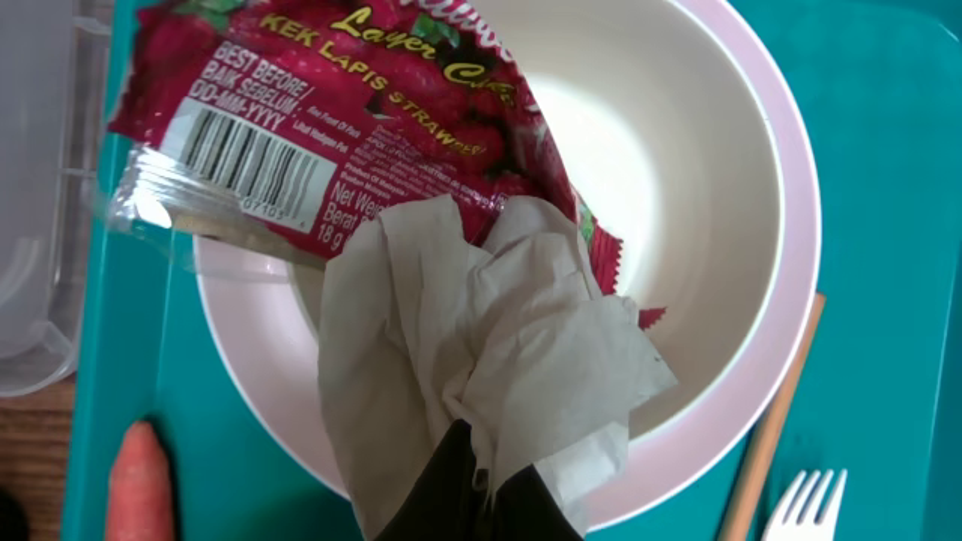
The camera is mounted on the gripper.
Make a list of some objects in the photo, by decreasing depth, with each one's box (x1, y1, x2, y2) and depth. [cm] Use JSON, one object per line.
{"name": "teal tray", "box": [63, 0, 962, 541], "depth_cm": 16.9}
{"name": "brown wooden stick", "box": [718, 295, 825, 541], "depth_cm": 16.4}
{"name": "clear plastic container", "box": [0, 0, 113, 397], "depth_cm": 15.4}
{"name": "white bowl", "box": [198, 0, 821, 527], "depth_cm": 15.0}
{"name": "pink plate", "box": [195, 0, 821, 529], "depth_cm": 14.7}
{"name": "orange carrot", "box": [105, 421, 174, 541], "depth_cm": 14.5}
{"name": "red snack wrapper", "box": [110, 0, 621, 293], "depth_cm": 9.4}

